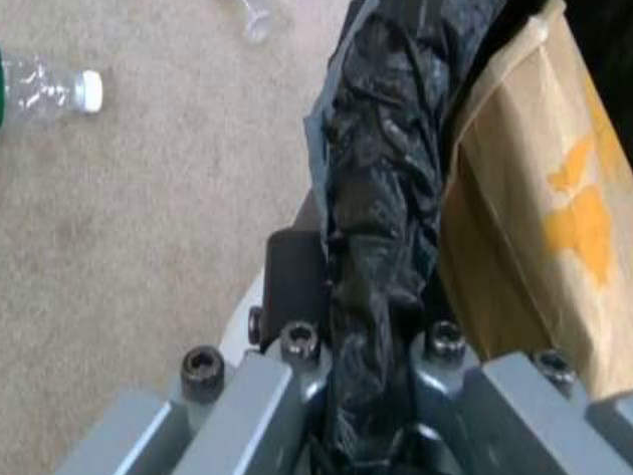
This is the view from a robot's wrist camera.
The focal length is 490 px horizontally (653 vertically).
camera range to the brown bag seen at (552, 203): 12.0 cm.
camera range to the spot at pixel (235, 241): 54.8 cm.
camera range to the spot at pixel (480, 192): 13.4 cm.
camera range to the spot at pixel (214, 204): 55.2 cm.
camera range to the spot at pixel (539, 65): 12.2 cm.
